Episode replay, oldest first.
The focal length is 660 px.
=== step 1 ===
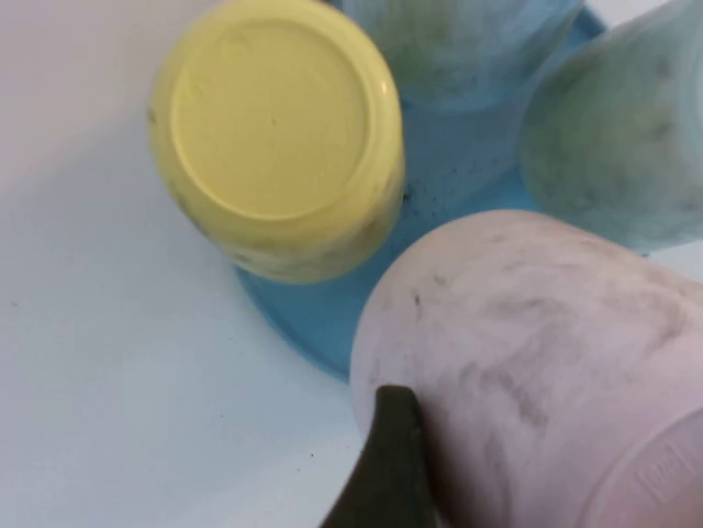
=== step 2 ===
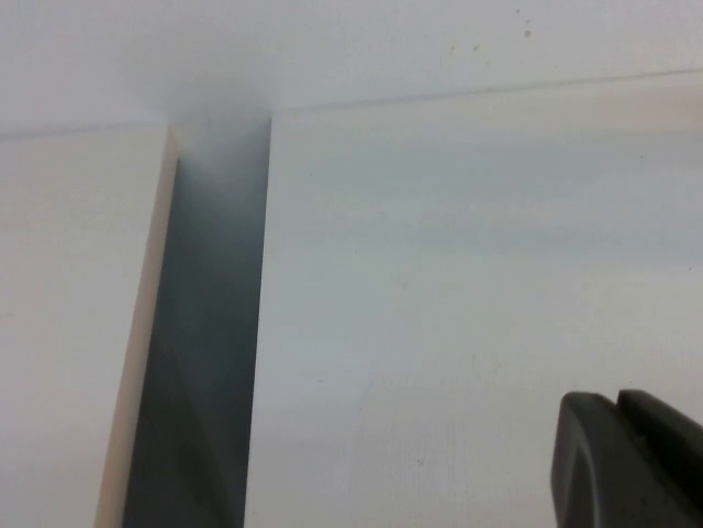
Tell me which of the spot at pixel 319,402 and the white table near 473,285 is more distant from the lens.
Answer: The white table near 473,285
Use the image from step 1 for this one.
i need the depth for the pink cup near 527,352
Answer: 9.8 cm
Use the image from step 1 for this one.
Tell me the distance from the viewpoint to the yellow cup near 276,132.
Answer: 13.8 cm
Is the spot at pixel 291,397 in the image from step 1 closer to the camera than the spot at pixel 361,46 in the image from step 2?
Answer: Yep
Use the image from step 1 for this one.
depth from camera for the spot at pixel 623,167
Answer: 17.8 cm
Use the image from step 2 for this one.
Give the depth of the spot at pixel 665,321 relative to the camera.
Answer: 33.6 cm
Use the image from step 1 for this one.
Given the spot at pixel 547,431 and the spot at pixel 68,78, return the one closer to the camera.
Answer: The spot at pixel 547,431
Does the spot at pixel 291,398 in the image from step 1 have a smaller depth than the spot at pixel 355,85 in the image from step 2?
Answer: Yep
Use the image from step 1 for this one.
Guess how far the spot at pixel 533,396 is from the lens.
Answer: 9.2 cm
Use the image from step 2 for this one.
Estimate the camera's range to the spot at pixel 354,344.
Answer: 34.6 cm
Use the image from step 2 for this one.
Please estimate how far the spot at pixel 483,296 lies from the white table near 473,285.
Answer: 1.1 cm
